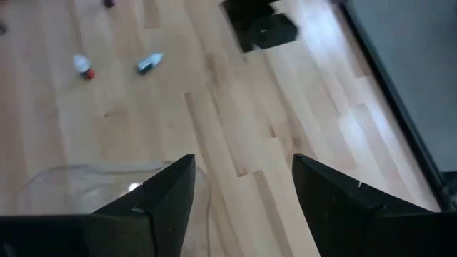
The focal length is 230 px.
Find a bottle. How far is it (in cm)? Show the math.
Pixel: (81, 63)
Endpoints: (74, 55), (91, 77)
Span in pixels = √((91 - 74)² + (77 - 55)²) = 28 px
Actual span ≈ 3.9 cm
Distance from the camera = focal length · actual span / span in pixels = 230 · 3.9 / 28 = 32.0 cm
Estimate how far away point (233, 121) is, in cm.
38.6
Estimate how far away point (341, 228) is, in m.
0.07
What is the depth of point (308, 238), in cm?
35.7
